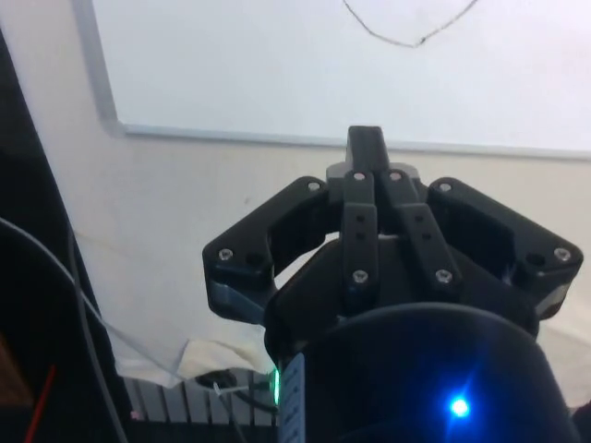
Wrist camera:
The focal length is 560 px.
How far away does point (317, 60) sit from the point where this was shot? The depth is 53.5 cm.
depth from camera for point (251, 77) Roughly 54.9 cm.
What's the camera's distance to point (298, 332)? 13.3 cm, roughly.
